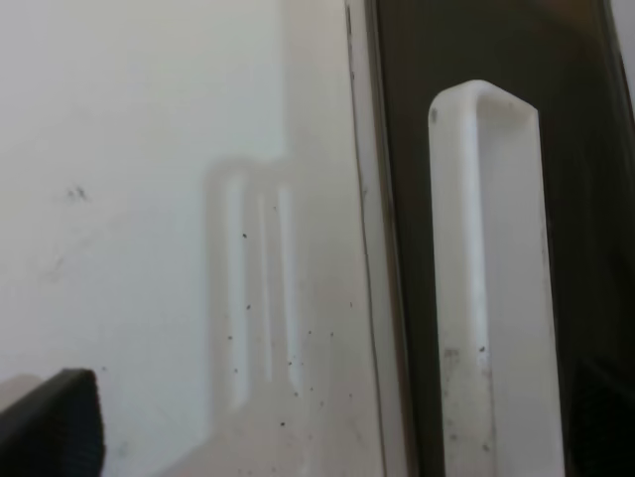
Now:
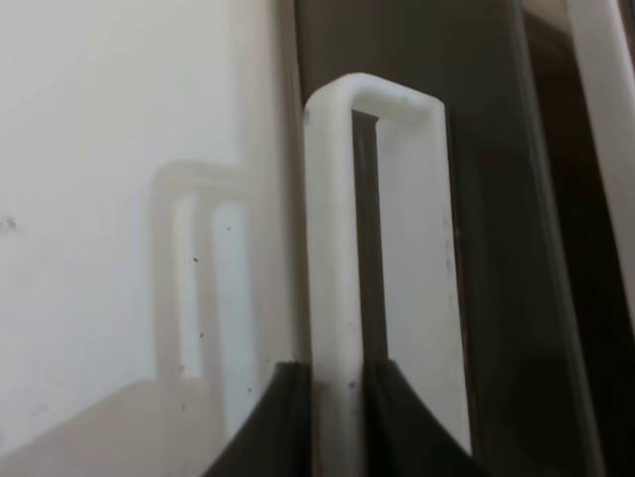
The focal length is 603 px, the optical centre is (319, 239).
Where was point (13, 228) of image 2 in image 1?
[82, 196]
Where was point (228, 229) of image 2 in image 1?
[274, 208]
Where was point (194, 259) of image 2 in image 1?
[243, 235]
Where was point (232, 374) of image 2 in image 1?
[276, 347]
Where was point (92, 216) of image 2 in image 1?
[152, 189]
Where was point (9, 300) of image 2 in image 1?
[77, 265]
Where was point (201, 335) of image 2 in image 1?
[249, 308]
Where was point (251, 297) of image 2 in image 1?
[294, 275]
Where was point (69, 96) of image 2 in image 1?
[133, 75]
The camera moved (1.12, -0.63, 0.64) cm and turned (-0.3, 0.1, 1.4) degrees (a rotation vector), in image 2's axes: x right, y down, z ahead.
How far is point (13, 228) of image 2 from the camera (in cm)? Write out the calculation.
In image 1: (82, 196)
Lens distortion: small
Without the rotation = (82, 196) rotated by (0.3, -0.1, -1.4) degrees = (80, 199)
Shift in x = 80 - 13 = 67 px
Pixels from centre = 80 - 319 = -239 px
Depth = (focal length * move right - pixels from centre * move ahead) / shift = (603 * 1.12 - (-239) * 0.64) / 67 = (675.36 - (-152.96)) / 67 = 828.32 / 67 = 12.4 cm
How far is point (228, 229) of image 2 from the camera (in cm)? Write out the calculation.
In image 1: (274, 208)
Lens distortion: small
Without the rotation = (274, 208) rotated by (0.3, -0.1, -1.4) degrees = (272, 206)
Shift in x = 272 - 228 = 44 px
Pixels from centre = 272 - 319 = -47 px
Depth = (focal length * move right - pixels from centre * move ahead) / shift = (603 * 1.12 - (-47) * 0.64) / 44 = (675.36 - (-30.08)) / 44 = 705.44 / 44 = 16.0 cm
